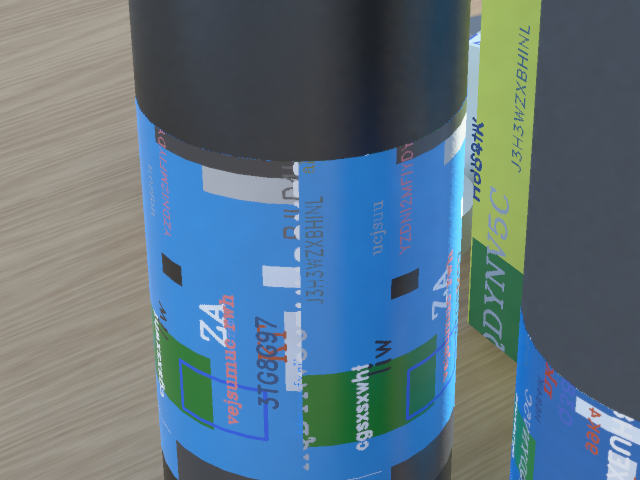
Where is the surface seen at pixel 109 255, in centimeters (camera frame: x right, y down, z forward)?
(-8.5, 0.6, 65.2)

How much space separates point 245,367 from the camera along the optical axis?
0.425 metres

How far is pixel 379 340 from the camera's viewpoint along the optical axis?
423mm

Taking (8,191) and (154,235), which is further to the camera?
(8,191)

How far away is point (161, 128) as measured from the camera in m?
0.405

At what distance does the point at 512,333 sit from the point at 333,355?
6.83 inches

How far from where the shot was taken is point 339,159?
39.1cm

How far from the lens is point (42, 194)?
69.7cm

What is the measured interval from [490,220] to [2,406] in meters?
0.184

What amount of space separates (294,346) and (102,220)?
0.900ft

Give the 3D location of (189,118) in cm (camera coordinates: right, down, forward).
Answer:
(-3.2, -3.0, 39.5)

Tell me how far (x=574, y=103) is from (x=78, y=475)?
29.5cm

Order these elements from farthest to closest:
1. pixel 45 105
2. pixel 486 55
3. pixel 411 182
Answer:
pixel 45 105 > pixel 486 55 > pixel 411 182

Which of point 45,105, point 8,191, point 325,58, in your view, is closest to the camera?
point 325,58

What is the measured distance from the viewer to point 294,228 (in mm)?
400

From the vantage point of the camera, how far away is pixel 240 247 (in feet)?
1.332

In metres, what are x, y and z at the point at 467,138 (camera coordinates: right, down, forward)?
(0.061, -0.042, 0.669)

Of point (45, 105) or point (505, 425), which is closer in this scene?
point (505, 425)

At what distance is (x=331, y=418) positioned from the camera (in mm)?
431

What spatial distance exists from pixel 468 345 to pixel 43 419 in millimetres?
157

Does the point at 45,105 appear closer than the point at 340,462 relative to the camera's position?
No

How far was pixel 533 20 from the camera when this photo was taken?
1.700 feet
